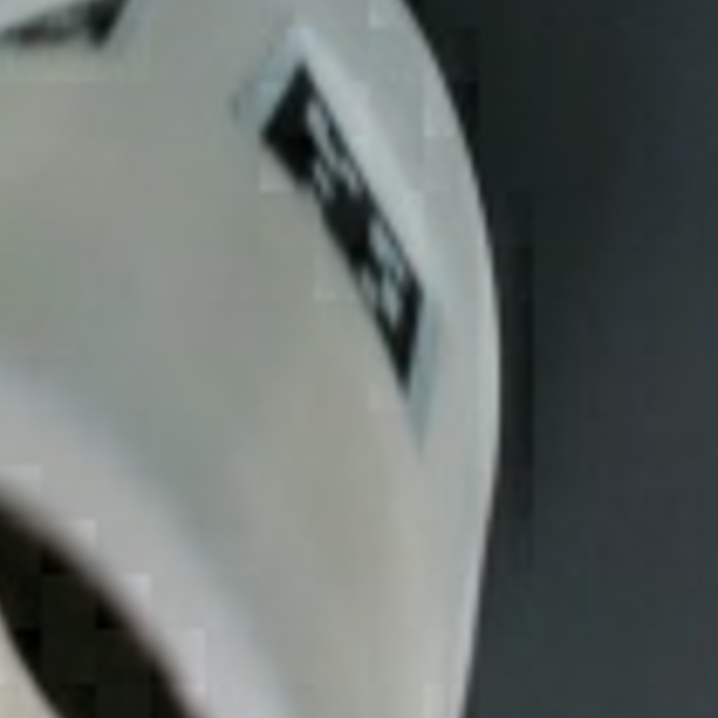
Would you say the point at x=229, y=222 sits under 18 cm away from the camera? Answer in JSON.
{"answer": true}

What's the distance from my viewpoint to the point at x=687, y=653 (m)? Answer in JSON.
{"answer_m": 0.175}

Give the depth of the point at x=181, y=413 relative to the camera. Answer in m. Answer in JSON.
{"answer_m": 0.087}

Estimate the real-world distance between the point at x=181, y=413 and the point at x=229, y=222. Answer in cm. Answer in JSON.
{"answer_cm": 1.9}

